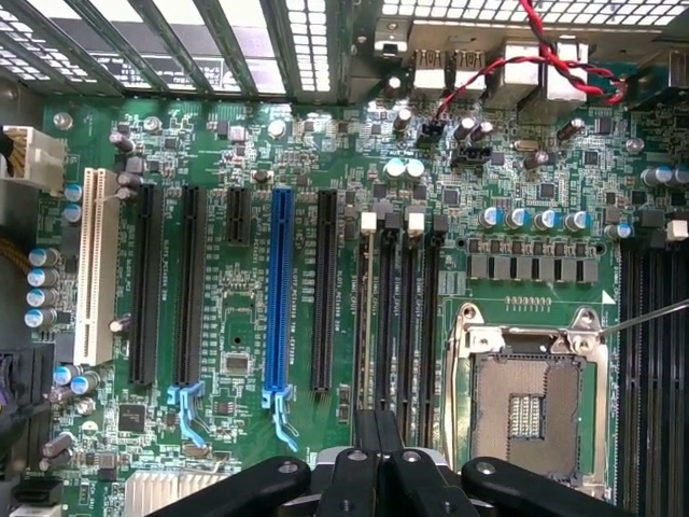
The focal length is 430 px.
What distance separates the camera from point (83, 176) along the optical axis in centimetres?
19.7

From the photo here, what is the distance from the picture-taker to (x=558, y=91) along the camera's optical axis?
0.17 m

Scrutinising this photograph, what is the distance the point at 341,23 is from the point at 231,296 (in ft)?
0.41

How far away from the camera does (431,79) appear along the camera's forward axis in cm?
18.6

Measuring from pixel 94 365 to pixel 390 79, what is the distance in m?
0.18

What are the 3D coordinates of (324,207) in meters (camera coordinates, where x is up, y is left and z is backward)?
(0.025, 0.009, -0.192)

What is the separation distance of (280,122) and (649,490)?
0.24 m

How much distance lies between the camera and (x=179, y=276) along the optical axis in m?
0.20

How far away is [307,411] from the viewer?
0.646 ft

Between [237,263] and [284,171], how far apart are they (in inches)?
1.91

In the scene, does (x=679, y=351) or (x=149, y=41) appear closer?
(x=149, y=41)

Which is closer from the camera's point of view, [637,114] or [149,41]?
[149,41]

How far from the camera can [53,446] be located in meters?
0.18

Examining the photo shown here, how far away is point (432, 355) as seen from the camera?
196 millimetres

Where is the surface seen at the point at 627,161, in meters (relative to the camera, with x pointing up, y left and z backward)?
(0.049, -0.137, -0.202)

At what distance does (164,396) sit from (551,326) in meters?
0.18

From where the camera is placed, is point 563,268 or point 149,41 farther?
point 563,268

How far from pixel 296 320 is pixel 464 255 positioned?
0.09 metres

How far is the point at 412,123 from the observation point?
200 millimetres

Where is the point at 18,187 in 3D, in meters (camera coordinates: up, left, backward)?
(0.034, 0.147, -0.190)

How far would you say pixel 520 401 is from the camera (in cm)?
19.7
